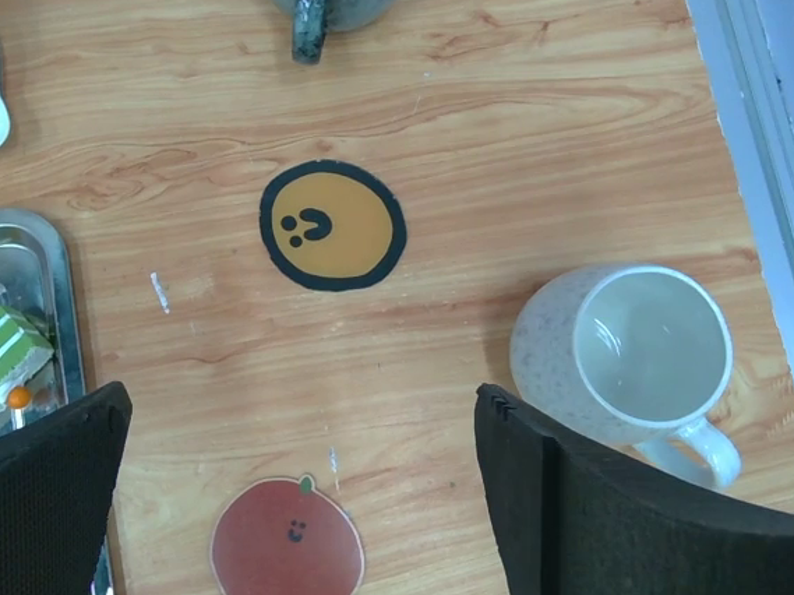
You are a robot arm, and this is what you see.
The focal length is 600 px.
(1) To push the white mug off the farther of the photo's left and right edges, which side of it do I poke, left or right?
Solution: right
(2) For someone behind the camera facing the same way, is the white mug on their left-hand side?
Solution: no
